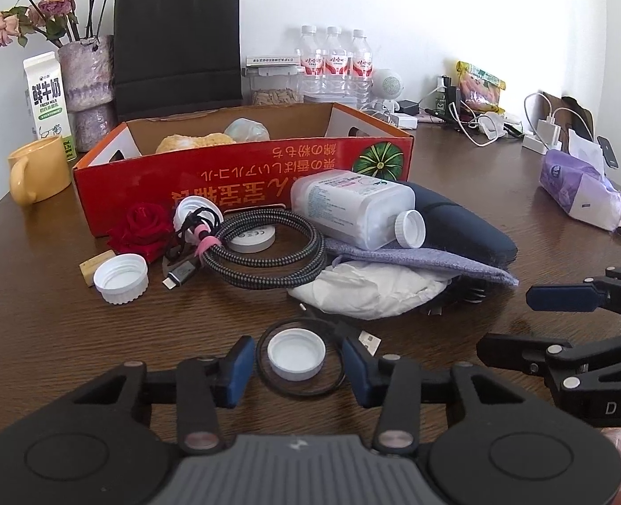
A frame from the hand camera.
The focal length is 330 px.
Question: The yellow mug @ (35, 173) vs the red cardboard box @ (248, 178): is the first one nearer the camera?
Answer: no

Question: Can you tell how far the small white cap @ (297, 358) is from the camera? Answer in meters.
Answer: 0.158 m

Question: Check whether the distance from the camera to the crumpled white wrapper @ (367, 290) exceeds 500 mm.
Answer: no

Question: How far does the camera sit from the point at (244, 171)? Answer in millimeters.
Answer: 278 mm

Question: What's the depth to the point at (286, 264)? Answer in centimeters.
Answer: 21.0 cm

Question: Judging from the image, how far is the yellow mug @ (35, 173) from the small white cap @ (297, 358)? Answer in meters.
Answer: 0.432 m

